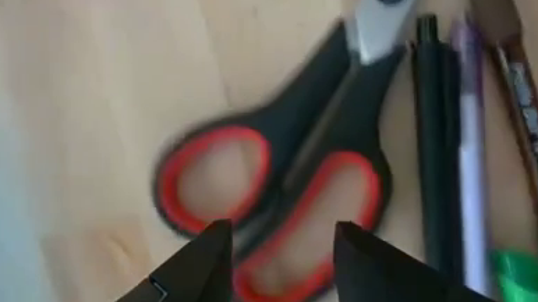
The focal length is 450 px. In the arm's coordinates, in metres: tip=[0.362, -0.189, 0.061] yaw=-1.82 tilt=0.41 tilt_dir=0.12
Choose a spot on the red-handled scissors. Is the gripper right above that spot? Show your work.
Red-handled scissors: at (279, 208)
Spot straight below the gripper: (292, 220)
Gap right in the image ≈ -0.004 m
Gap up in the image ≈ 0.005 m
Image right, in the arm's axes = (cos(yaw), sin(yaw)) = (cos(-1.82), sin(-1.82)) = (-0.247, -0.969)
Image up, in the arm's axes = (-sin(yaw), cos(yaw)) = (0.969, -0.247)
Move = gap right · image right + gap up · image up = -0.004 · (-0.247, -0.969) + 0.005 · (0.969, -0.247) = (0.006, 0.003) m
New position = tip + move = (0.362, -0.189) + (0.006, 0.003) = (0.368, -0.186) m
Distance to move = √(0.006² + 0.003²) = 0.007 m
Lined up (within 0.02 m)? 0.007 < 0.02, so yes
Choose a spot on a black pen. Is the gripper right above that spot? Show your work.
Black pen: at (436, 145)
Spot straight below the gripper: (292, 220)
Gap right in the image ≈ 0.046 m
Gap up in the image ≈ 0.025 m
Image right, in the arm's axes = (cos(yaw), sin(yaw)) = (cos(-1.82), sin(-1.82)) = (-0.247, -0.969)
Image up, in the arm's axes = (-sin(yaw), cos(yaw)) = (0.969, -0.247)
Move = gap right · image right + gap up · image up = 0.046 · (-0.247, -0.969) + 0.025 · (0.969, -0.247) = (0.013, -0.051) m
New position = tip + move = (0.362, -0.189) + (0.013, -0.051) = (0.375, -0.240) m
Distance to move = √(0.013² + (-0.051)²) = 0.053 m
Lined up (within 0.02 m)? 0.053 ≥ 0.02, so no
